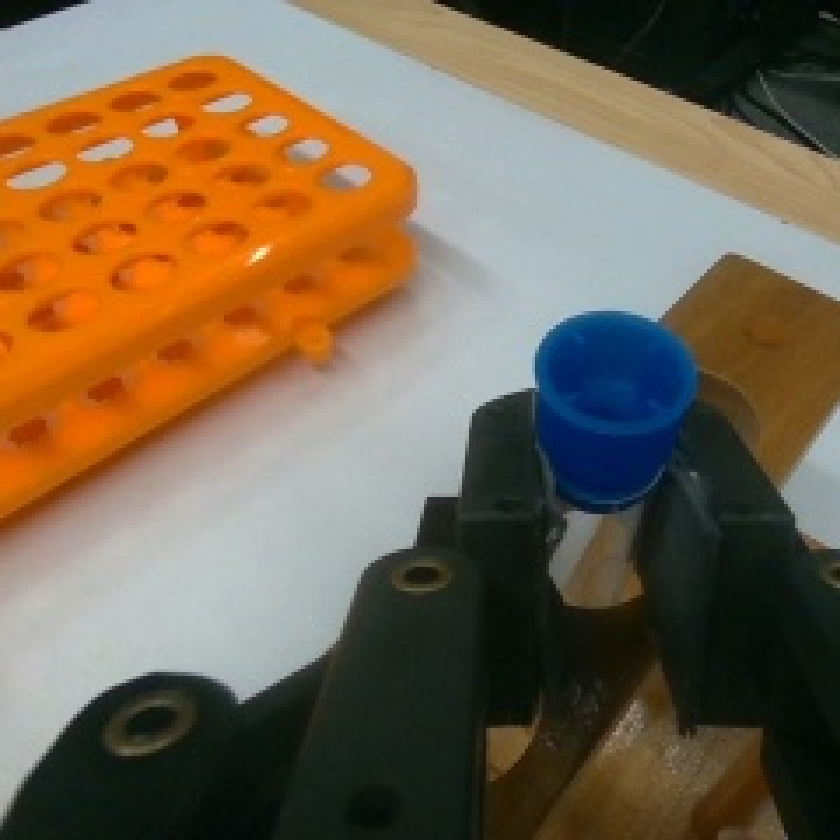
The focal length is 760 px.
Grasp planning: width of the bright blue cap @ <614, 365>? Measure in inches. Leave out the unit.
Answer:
0.5
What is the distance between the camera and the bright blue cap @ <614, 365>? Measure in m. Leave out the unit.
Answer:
0.070
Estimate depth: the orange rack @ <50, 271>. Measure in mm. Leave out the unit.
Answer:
207
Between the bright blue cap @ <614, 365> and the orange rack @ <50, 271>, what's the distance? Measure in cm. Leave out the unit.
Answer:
19.6
